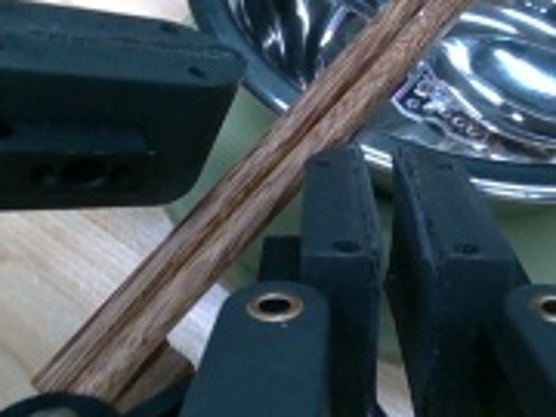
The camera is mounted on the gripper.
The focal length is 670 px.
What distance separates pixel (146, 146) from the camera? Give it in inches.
3.8in
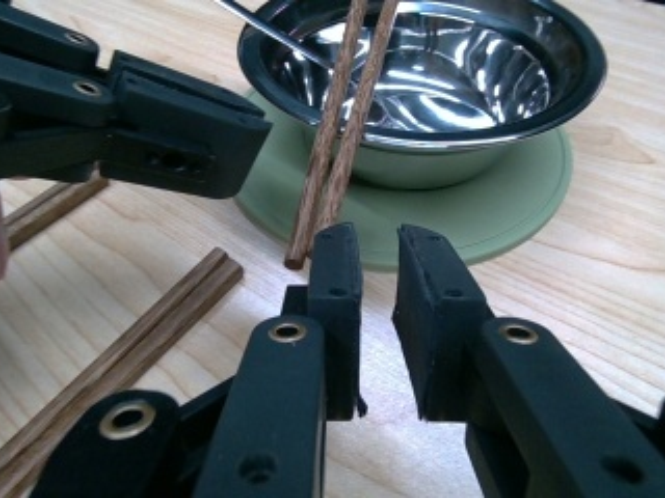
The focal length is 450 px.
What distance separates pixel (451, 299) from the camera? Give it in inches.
2.8in
